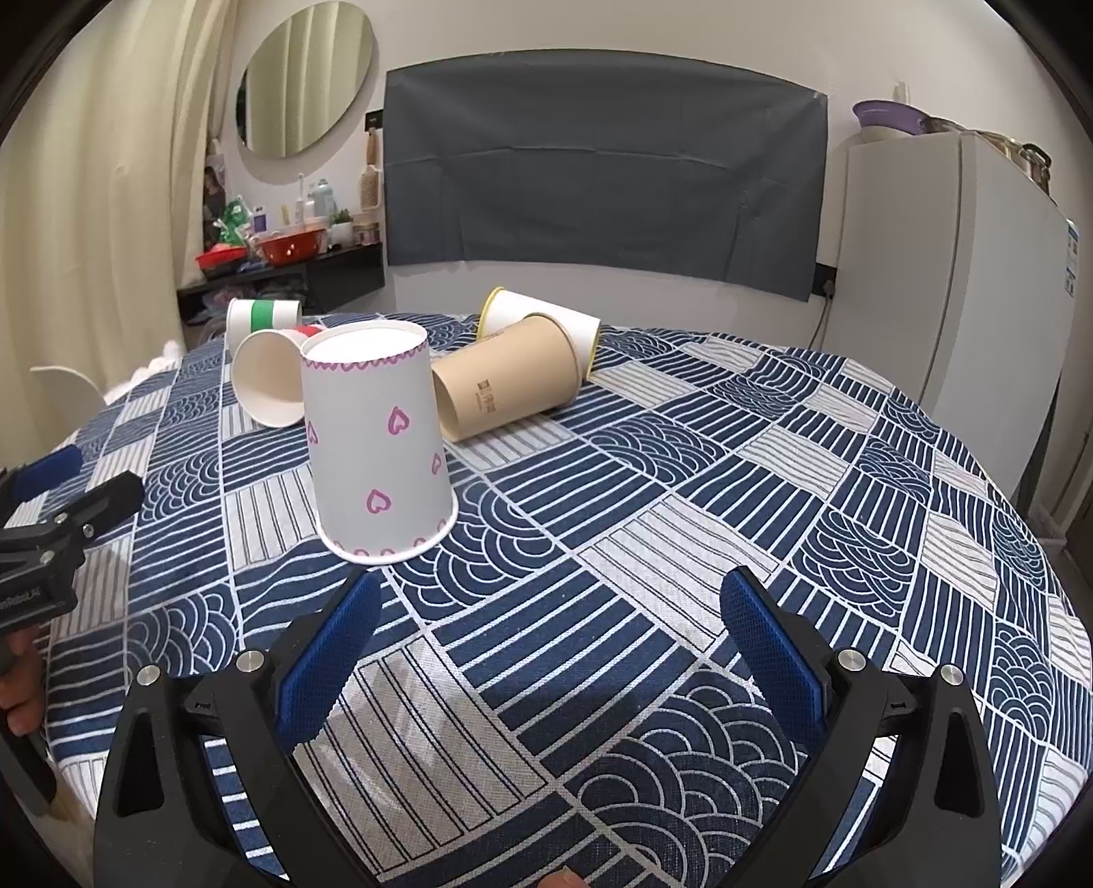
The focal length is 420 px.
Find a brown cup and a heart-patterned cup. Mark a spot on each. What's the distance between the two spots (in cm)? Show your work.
Brown cup: at (521, 371), depth ~ 24.9 cm
Heart-patterned cup: at (369, 399), depth ~ 14.1 cm
Offset in the image plane ~ 5.7 cm
Depth offset = 24.9 - 14.1 = 10.8 cm
Straight-line distance = sqrt(offset in the image plane**2 + depth offset**2) = sqrt(5.7**2 + 10.8**2) = 12.2 cm
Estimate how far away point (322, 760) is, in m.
0.096
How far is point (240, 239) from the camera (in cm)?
96.8
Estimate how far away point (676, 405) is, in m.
0.322
